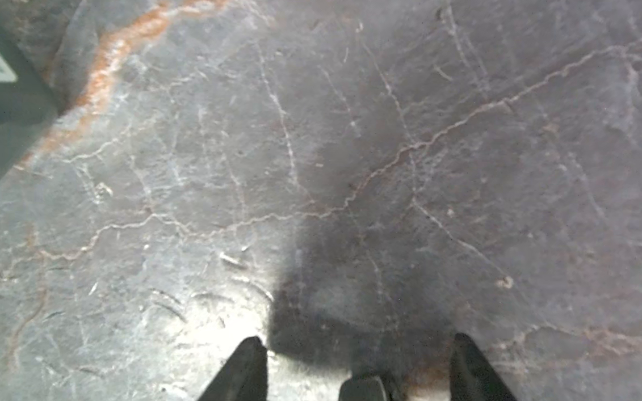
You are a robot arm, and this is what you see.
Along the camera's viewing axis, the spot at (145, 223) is 11.0 cm out.
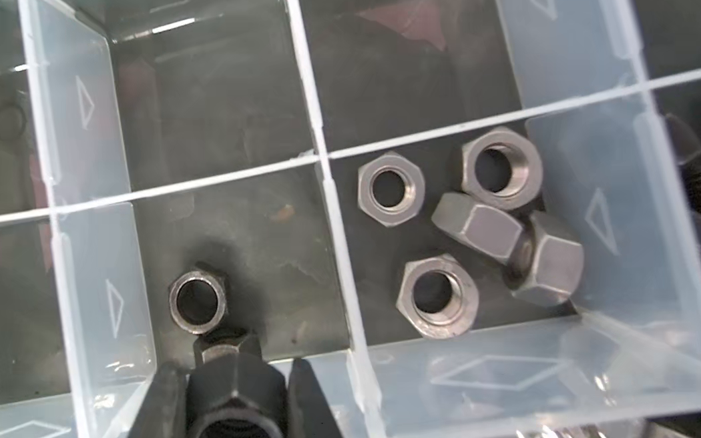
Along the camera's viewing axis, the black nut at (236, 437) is 9.2 cm out.
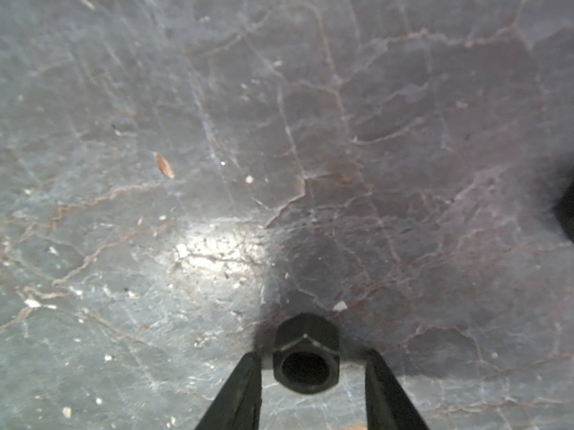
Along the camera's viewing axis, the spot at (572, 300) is 7.4 cm out.
